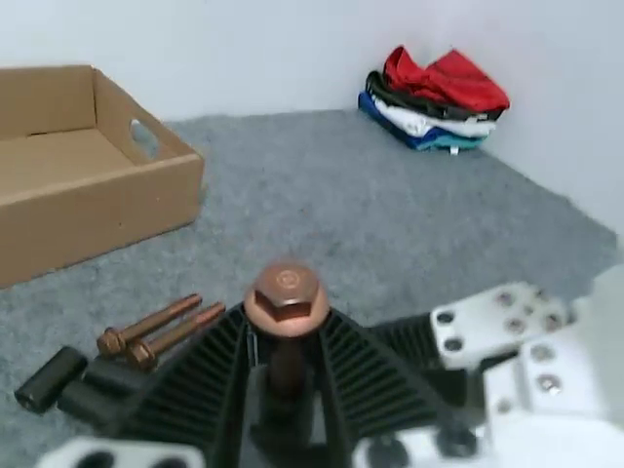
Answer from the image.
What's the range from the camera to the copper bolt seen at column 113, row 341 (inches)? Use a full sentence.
Measured from the camera, the copper bolt seen at column 113, row 341 is 10.4in away.
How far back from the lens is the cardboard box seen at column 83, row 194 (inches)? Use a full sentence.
The camera is separated from the cardboard box seen at column 83, row 194 by 11.4in.
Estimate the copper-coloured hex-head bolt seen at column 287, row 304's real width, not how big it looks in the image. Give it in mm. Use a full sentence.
In reality, the copper-coloured hex-head bolt seen at column 287, row 304 is 20mm wide.
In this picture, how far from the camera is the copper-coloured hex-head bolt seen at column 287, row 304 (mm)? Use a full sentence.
The copper-coloured hex-head bolt seen at column 287, row 304 is at a depth of 108mm.
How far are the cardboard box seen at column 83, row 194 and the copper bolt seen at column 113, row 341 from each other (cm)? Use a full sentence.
The cardboard box seen at column 83, row 194 and the copper bolt seen at column 113, row 341 are 9.9cm apart.
